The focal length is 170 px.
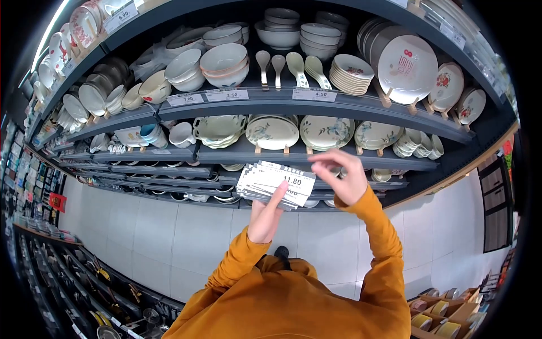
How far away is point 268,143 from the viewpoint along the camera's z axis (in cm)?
63.1

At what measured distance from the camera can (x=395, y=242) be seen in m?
0.286

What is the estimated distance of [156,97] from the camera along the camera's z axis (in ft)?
1.221

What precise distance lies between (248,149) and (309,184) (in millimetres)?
399

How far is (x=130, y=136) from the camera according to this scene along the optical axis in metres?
0.675

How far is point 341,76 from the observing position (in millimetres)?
319

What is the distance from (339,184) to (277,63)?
1.150 ft

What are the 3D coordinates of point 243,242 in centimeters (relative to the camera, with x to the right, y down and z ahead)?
(-3.3, 12.7, 29.9)

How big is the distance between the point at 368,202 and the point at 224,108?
0.551 m

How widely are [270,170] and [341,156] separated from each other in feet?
0.395

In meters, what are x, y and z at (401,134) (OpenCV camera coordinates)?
(0.549, -0.150, 0.500)

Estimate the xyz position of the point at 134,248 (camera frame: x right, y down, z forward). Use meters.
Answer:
(-1.569, 0.929, 1.551)

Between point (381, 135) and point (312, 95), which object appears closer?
point (312, 95)

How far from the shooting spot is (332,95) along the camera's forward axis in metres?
0.337

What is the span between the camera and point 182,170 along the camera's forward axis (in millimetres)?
851

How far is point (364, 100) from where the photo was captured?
0.347 m

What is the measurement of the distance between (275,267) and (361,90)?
1.945 ft

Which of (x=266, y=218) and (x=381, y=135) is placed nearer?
(x=266, y=218)

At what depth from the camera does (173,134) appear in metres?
0.666

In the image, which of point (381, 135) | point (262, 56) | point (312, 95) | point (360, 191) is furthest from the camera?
point (381, 135)

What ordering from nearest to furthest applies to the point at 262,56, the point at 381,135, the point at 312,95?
the point at 312,95
the point at 262,56
the point at 381,135

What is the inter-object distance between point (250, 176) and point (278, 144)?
1.171 ft
